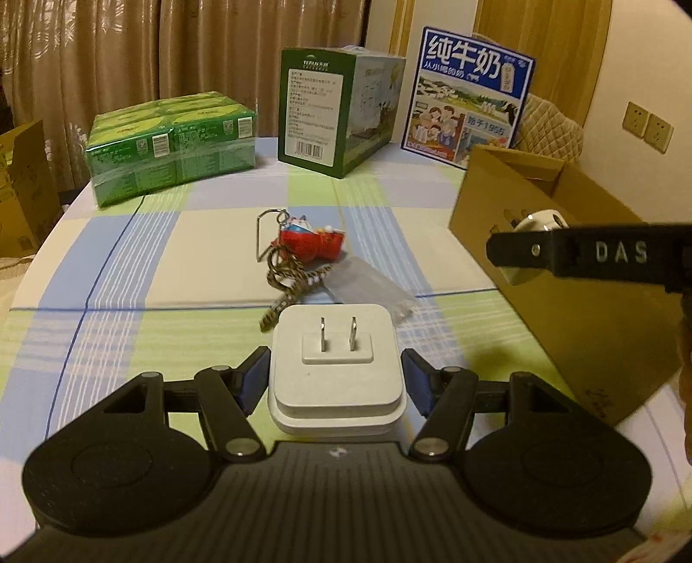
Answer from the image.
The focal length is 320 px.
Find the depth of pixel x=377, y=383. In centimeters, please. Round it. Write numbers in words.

twelve centimetres

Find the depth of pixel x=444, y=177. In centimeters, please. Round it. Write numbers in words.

fifty-seven centimetres

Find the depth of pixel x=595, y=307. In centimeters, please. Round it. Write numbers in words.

twenty-two centimetres

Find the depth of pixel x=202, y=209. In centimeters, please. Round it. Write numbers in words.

forty centimetres

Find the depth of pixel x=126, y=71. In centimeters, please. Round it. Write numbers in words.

ninety-seven centimetres

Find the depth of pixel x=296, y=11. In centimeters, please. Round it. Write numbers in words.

ninety-nine centimetres

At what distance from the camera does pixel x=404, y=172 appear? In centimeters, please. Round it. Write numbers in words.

fifty-six centimetres

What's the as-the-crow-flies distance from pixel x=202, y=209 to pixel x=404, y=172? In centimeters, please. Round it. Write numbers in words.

thirty-six centimetres

